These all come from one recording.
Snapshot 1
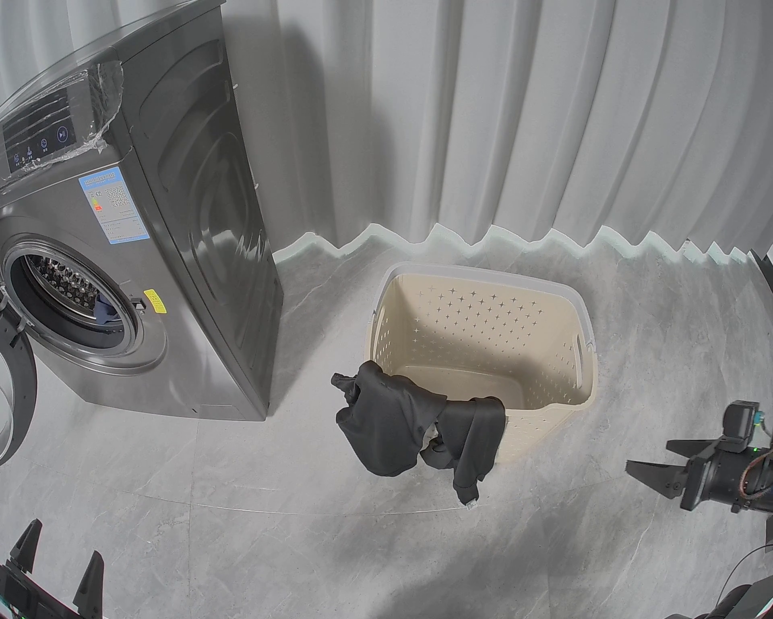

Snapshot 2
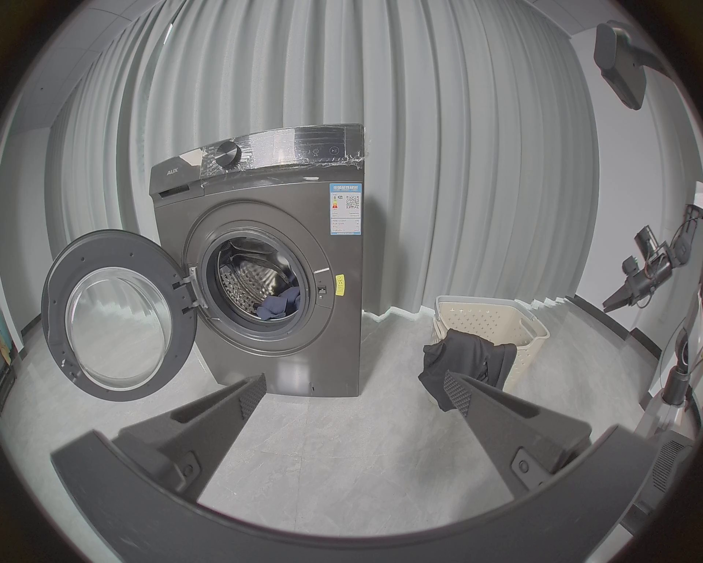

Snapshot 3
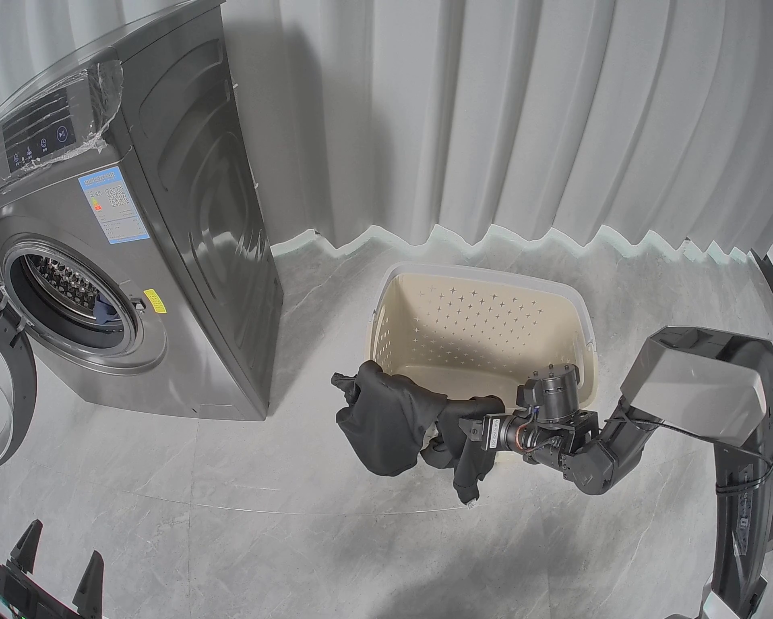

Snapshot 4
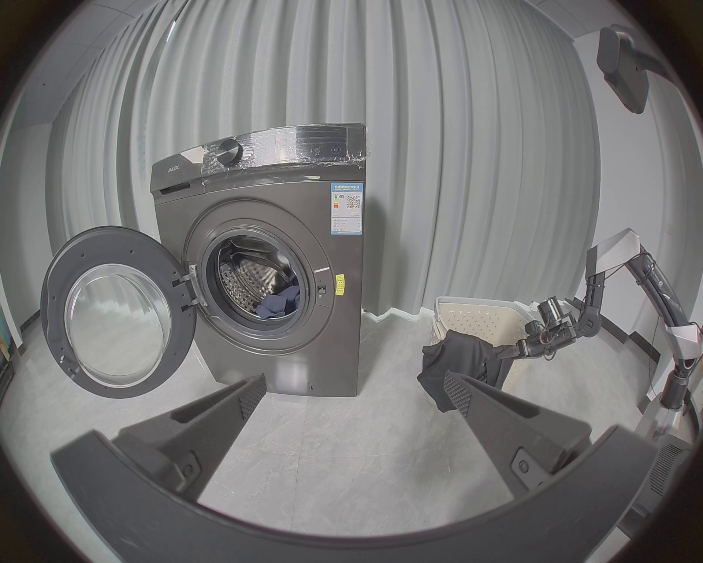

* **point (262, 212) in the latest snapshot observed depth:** 0.396 m
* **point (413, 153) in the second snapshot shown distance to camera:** 0.847 m
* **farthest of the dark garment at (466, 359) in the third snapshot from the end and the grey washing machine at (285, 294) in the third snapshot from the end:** the grey washing machine
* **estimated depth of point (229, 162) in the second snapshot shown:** 0.320 m
